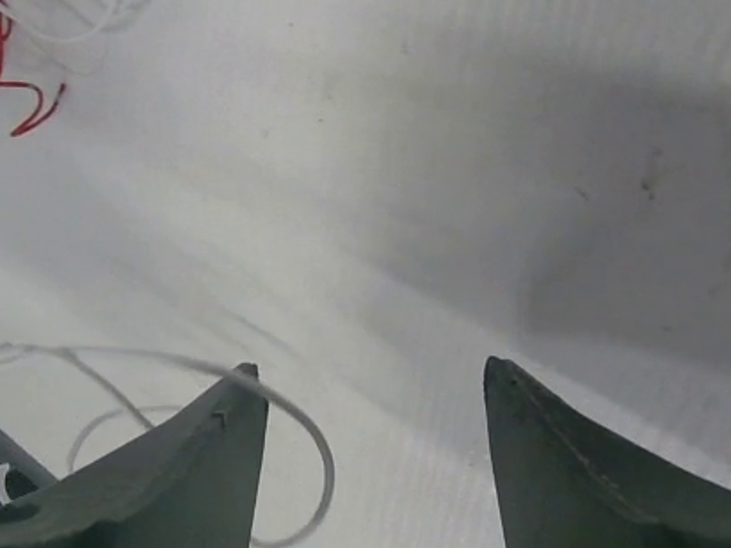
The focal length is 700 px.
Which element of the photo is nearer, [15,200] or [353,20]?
[353,20]

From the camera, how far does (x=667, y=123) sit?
0.408ft

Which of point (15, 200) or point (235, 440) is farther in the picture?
point (15, 200)

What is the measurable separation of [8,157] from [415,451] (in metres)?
0.190

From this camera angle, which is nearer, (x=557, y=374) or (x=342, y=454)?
(x=557, y=374)

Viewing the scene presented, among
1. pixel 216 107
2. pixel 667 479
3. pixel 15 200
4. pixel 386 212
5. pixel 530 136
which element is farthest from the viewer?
pixel 15 200

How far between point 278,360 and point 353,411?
1.13 inches

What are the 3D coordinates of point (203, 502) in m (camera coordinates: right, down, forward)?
(-0.022, 0.032, 0.095)

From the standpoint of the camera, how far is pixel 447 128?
0.151 meters

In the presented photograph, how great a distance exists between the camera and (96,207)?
0.239 metres

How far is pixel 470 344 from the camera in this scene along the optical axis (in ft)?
0.541

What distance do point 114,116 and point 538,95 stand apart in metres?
0.139

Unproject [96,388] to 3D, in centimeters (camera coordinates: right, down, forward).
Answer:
(-10.8, 4.6, 28.0)

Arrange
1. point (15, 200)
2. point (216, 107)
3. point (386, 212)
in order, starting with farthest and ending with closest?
point (15, 200) > point (216, 107) > point (386, 212)

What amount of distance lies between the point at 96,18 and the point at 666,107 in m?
0.165

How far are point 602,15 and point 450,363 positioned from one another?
85 mm

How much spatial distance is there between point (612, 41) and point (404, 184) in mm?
55

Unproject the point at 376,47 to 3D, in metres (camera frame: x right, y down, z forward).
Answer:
(0.002, -0.050, 0.155)

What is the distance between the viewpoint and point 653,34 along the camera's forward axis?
12.1cm

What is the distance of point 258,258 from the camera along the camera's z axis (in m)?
0.199

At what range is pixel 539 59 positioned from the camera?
0.441 feet

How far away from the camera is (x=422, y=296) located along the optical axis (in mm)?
169

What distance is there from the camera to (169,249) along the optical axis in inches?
8.75
